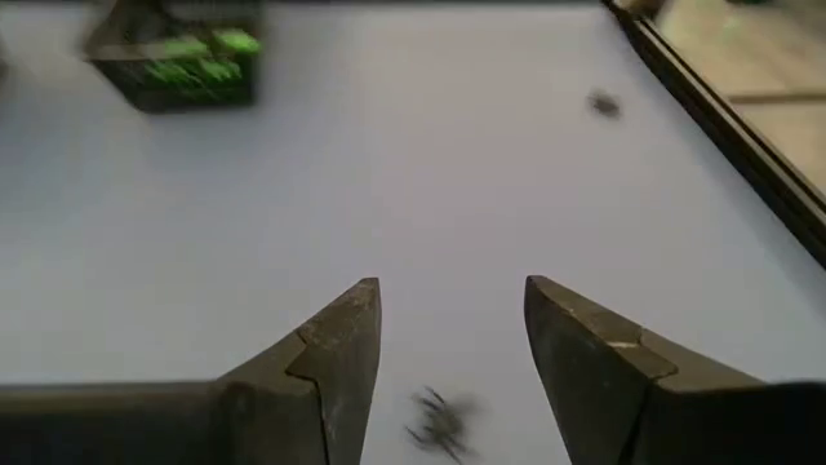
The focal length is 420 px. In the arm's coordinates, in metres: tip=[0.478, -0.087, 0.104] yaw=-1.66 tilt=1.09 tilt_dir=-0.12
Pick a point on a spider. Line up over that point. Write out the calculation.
Spider: pixel (443, 432)
Where the gripper would land: (419, 426)
Offset right in the image ≈ 0.011 m
Offset up in the image ≈ -0.002 m
Image right, in the arm's axes = (cos(yaw), sin(yaw)) = (cos(-1.66), sin(-1.66)) = (-0.089, -0.996)
Image up, in the arm's axes = (-sin(yaw), cos(yaw)) = (0.996, -0.089)
Move = offset right × image right + offset up × image up = 0.011 × (-0.089, -0.996) + (-0.002) × (0.996, -0.089) = (-0.003, -0.011) m
Goal = tip + move = (0.478, -0.087) + (-0.003, -0.011) = (0.475, -0.098) m
Distance to move = √((-0.003)² + (-0.011)²) = 0.011 m
Lined up to begin with (within 0.02 m)? 0.011 < 0.02, so yes
